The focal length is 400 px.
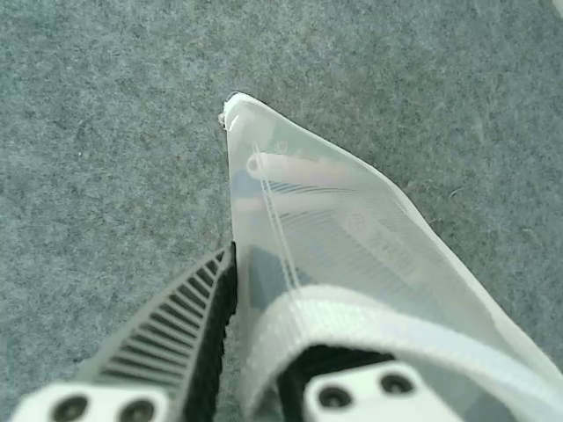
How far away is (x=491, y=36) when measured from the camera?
27.4cm

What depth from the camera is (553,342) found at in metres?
0.313

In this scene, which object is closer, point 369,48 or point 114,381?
point 114,381

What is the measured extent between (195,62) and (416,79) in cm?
14.5

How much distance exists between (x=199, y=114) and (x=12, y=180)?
0.360 feet

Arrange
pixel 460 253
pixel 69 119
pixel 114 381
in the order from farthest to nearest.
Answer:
pixel 460 253 > pixel 69 119 > pixel 114 381

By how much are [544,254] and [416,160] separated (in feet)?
0.418

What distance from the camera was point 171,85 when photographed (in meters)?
0.236

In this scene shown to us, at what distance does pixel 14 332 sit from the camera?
23.0cm

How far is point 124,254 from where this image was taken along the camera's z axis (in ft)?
0.787

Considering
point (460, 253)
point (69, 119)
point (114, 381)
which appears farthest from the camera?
point (460, 253)

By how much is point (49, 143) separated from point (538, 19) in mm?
331

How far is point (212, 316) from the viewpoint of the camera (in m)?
0.101

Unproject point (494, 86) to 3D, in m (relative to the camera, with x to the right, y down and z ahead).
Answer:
(0.150, -0.090, 0.278)

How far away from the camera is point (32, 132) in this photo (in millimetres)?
222

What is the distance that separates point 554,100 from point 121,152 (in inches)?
11.80

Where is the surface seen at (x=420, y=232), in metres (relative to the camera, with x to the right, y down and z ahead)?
(0.098, 0.012, 0.278)

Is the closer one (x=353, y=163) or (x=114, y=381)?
(x=114, y=381)

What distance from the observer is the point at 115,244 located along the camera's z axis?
238mm

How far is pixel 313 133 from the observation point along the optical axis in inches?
10.13

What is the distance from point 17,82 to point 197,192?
114 mm

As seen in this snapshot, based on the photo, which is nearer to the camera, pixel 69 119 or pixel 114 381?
pixel 114 381

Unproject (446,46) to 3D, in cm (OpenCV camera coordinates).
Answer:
(11.2, -11.4, 26.8)
